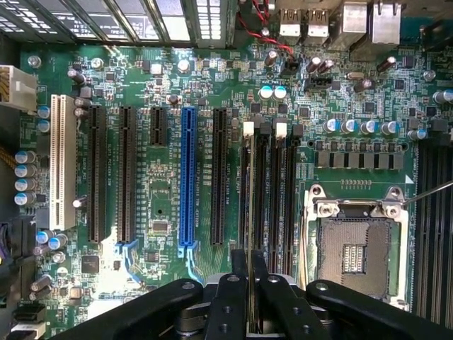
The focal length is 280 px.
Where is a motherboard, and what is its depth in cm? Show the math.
Location: (167, 159)
Opposite edges: (19, 190), (415, 182)
Apparent size = sqrt((415 - 19)**2 + (190 - 182)**2) = 396 px
Real size ~ 26.8 cm
Depth = focal length * real size / apparent size = 280 * 26.8 / 396 = 18.9 cm
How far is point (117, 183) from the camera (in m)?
0.188
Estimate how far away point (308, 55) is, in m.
0.189
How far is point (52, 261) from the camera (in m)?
0.190
